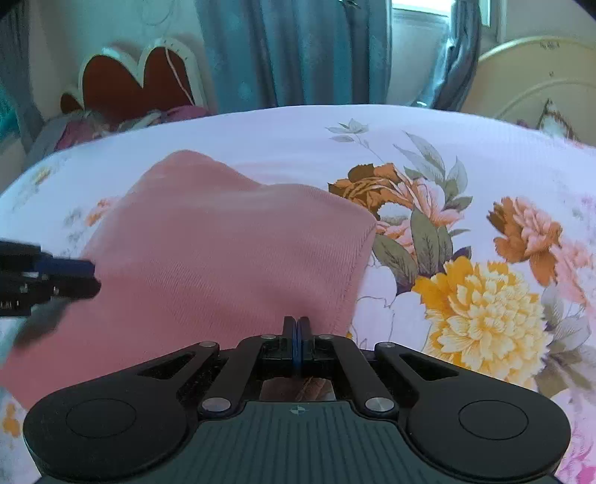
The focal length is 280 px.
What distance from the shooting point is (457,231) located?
0.648 feet

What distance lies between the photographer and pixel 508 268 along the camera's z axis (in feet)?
0.549

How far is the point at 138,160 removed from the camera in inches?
14.08

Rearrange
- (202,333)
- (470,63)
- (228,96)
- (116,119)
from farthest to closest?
(116,119), (228,96), (470,63), (202,333)

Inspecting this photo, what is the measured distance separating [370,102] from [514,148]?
0.827 meters

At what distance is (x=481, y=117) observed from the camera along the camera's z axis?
0.336 meters

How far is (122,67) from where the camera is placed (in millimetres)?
1054

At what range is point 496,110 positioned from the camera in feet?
2.683

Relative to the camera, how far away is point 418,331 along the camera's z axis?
0.496 feet

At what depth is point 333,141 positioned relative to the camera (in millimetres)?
300

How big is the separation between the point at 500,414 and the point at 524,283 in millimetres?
167

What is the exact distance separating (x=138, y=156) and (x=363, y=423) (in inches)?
18.07

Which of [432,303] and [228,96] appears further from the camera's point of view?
[228,96]

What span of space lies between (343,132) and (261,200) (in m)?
0.179

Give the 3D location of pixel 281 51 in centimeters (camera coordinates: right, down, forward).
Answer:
(-7.1, -84.6, 90.8)

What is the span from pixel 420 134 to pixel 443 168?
0.252 feet

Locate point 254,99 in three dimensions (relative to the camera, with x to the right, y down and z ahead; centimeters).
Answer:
(-19.6, -70.9, 108.4)

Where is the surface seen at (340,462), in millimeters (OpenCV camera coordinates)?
(8, 38, 41)

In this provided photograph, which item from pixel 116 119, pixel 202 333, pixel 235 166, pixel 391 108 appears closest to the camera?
pixel 202 333

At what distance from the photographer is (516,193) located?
21.8 centimetres

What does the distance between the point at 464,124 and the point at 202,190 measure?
1.185 ft

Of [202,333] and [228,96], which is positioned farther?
[228,96]

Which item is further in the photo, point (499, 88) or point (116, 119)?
point (116, 119)
